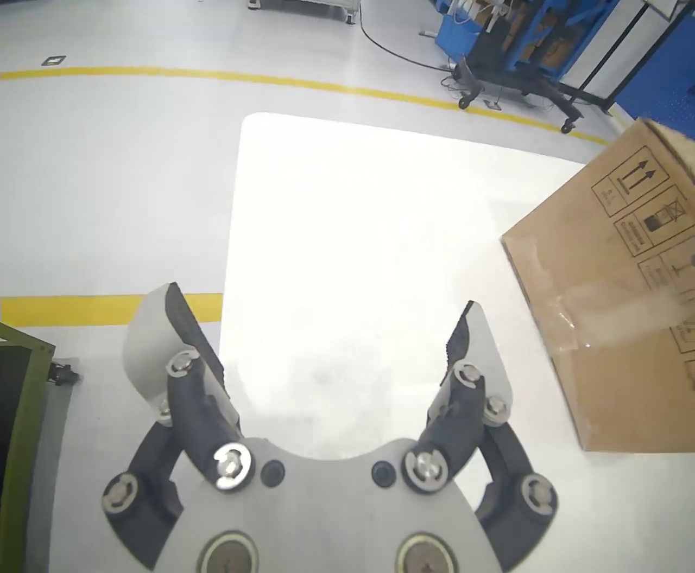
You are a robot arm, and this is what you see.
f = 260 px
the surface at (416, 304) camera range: 0.253 m
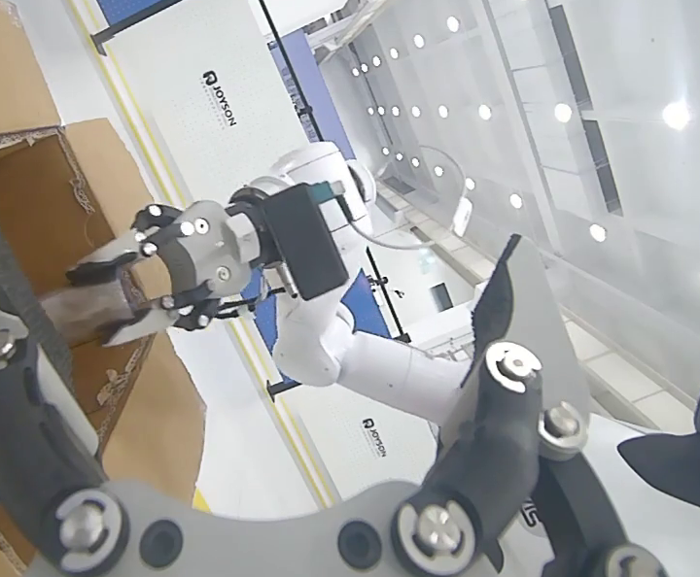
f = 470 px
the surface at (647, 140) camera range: 4.957 m
